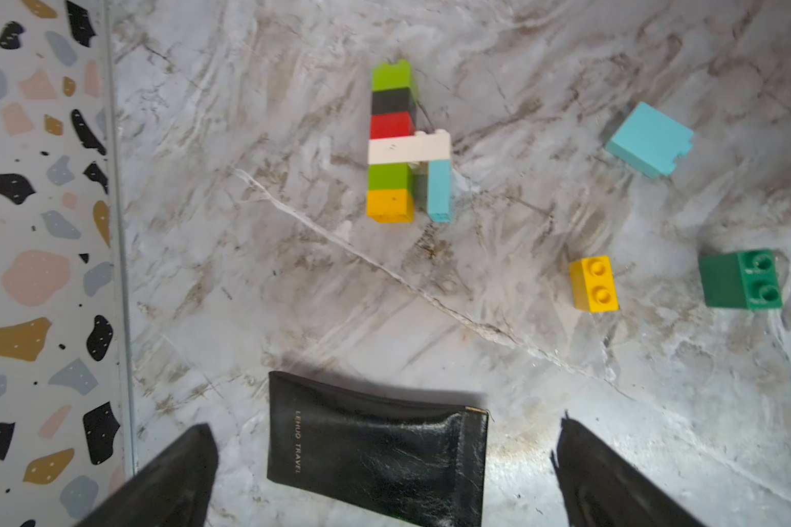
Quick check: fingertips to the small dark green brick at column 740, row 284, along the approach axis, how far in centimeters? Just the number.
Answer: 10.9
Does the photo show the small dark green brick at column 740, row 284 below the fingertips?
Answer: no
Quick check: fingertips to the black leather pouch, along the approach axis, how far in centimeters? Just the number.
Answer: 10.3
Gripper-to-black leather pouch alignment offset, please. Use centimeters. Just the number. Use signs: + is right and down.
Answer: 0.3, 16.1
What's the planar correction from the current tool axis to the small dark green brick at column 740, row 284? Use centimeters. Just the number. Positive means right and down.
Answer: 21.0, 2.3
